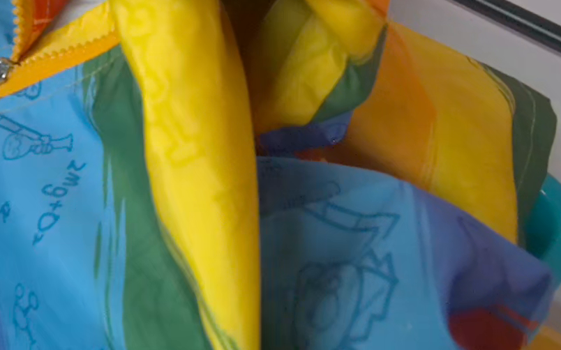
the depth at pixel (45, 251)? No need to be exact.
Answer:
5in
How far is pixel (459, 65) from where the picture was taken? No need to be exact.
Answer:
10in
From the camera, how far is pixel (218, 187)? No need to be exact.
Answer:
3in
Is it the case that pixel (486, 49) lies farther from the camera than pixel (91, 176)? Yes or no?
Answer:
Yes
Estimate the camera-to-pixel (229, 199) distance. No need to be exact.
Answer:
3in
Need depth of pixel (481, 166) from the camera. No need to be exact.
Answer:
9in
